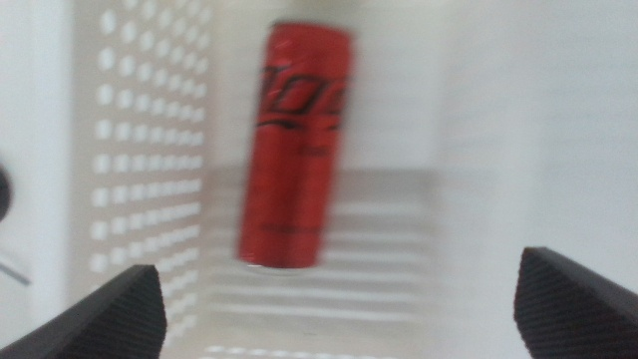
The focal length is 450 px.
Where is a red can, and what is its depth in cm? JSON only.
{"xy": [295, 145], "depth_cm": 25.1}
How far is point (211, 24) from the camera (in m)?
0.30
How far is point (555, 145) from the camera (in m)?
0.33
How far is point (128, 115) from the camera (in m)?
0.22
